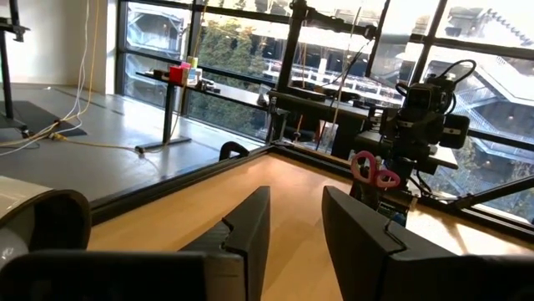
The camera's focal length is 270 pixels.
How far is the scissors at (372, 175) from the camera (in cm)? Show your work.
Actual span ≈ 4.1 cm
Endpoints: (369, 184), (380, 161)
Span in the image = √((380 − 369)² + (184 − 161)²) = 25 px
Distance from the camera = focal length × actual span / span in the image = 270 × 4.1 / 25 = 44.3 cm
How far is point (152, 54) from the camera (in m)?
4.121
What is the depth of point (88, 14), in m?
4.038
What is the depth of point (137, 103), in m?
4.473
